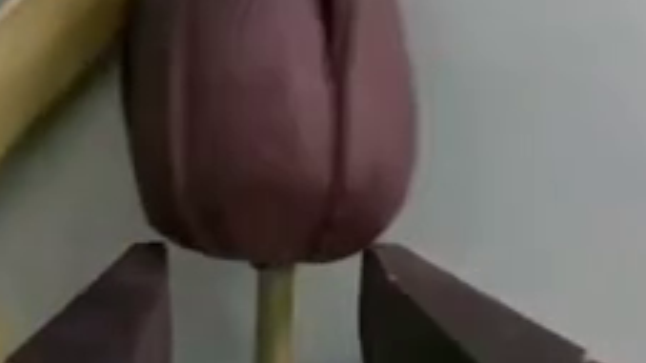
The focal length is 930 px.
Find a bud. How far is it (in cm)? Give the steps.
Location: (267, 50)
Edge pixels: (124, 65), (410, 65)
Apparent size = 410 - 124 = 286 px
Real size ≈ 3.2 cm
Depth = focal length * real size / apparent size = 930 * 3.2 / 286 = 10.4 cm
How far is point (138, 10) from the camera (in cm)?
10.8
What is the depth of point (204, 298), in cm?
12.7
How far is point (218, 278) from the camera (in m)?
0.127
